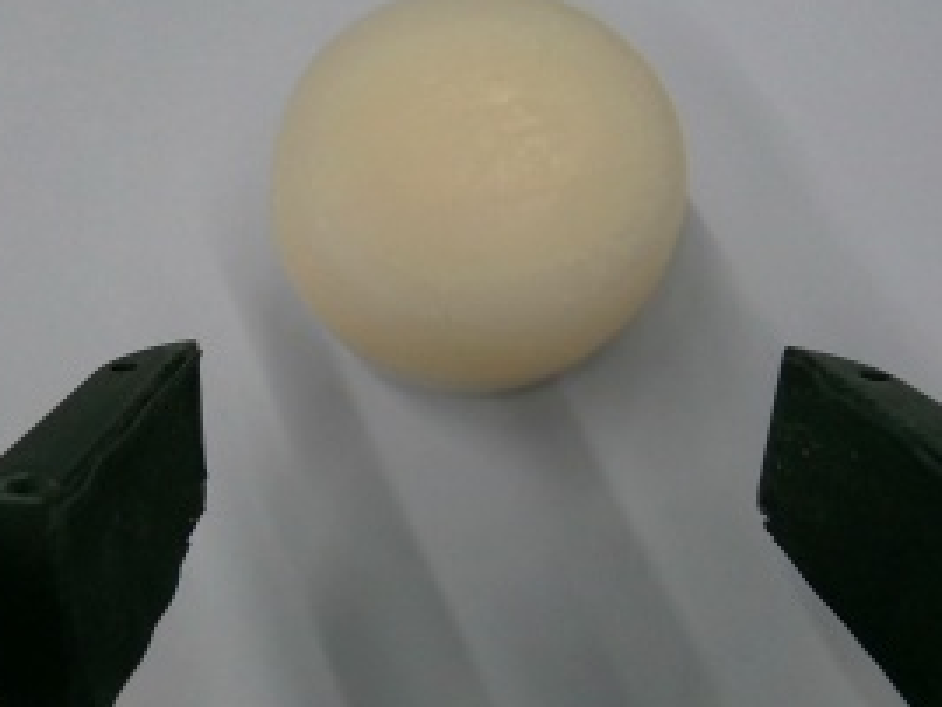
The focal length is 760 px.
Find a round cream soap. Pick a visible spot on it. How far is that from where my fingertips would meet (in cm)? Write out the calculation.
Where the fingertips would meet: pixel (468, 372), depth: about 11.2 cm
Round cream soap: pixel (478, 197), depth: about 11.2 cm
Forward = object depth - fingertip depth = 11.2 - 11.2 = 0.0 cm
Right of the fingertips: about 0.1 cm
Down from the fingertips: about -2.6 cm
Total distance = sqrt(forward^2 + right^2 + down^2) = sqrt(0.0^2 + 0.1^2 + (-2.6)^2) = 2.6 cm
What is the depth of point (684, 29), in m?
0.161
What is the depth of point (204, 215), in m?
0.151
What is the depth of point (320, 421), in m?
0.137
